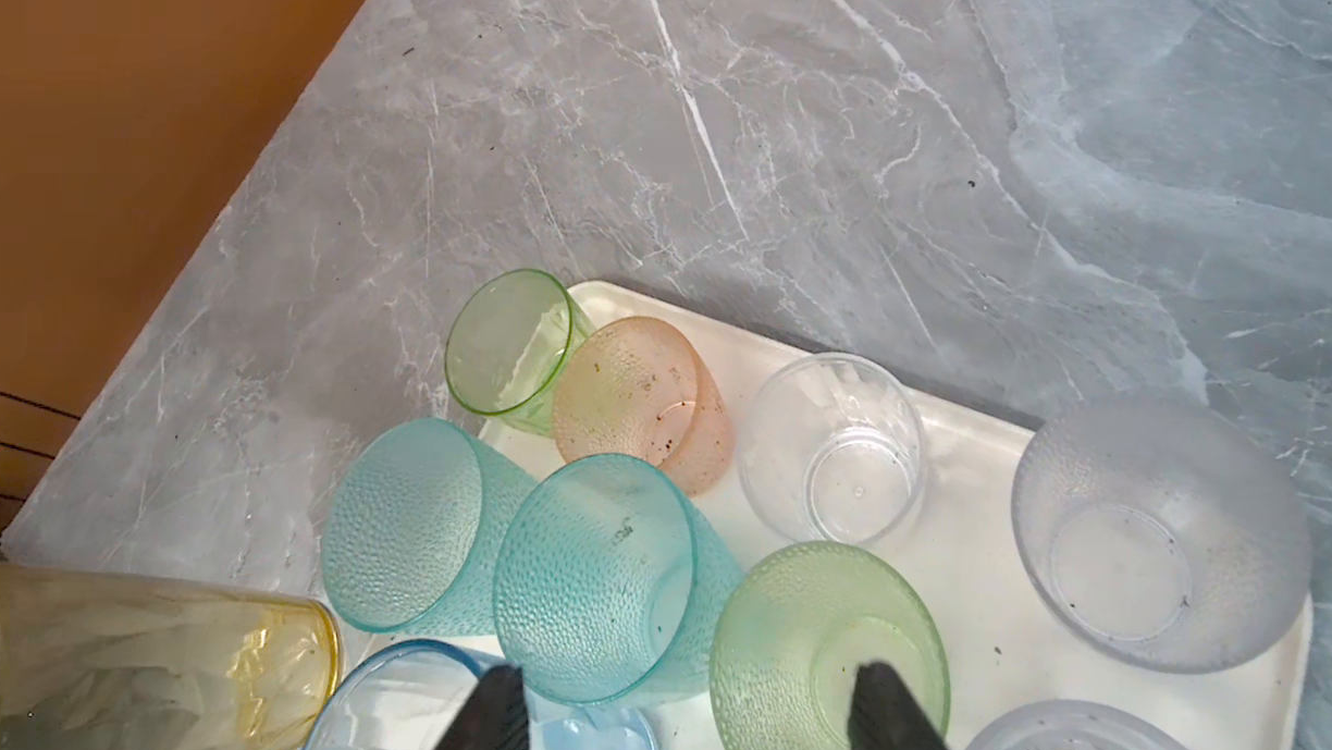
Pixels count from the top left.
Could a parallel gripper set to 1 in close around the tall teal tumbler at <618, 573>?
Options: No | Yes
No

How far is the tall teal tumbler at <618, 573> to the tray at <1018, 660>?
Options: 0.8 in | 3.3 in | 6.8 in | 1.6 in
6.8 in

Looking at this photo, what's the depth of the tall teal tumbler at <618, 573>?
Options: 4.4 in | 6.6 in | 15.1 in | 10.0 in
10.0 in

